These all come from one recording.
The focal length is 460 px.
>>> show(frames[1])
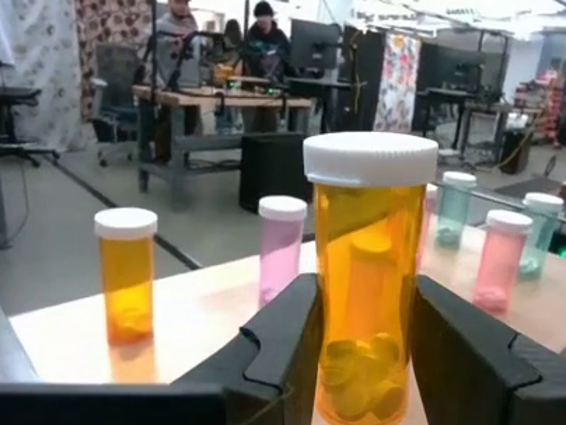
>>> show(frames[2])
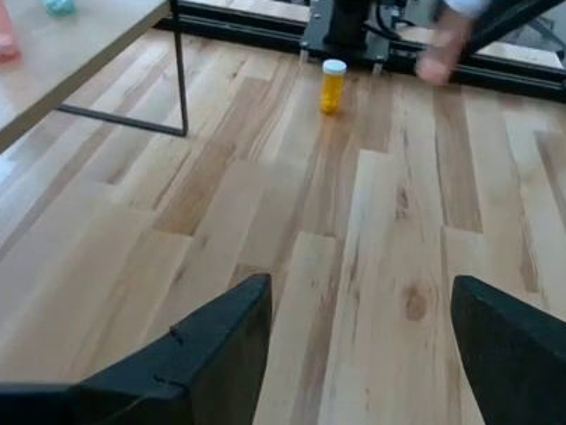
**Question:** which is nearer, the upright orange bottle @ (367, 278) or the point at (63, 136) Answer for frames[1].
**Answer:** upright orange bottle @ (367, 278)

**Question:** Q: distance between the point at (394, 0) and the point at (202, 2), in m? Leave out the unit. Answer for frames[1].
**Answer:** 2.27

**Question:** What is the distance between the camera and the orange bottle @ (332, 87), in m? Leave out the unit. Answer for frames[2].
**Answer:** 0.53

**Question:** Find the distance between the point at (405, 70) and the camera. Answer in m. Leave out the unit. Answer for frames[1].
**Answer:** 5.16

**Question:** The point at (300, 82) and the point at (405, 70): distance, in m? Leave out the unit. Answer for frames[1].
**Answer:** 2.03

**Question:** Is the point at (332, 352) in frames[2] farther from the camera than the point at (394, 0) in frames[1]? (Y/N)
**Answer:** N

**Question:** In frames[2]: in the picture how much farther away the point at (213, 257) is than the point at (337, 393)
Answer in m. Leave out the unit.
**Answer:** 0.08

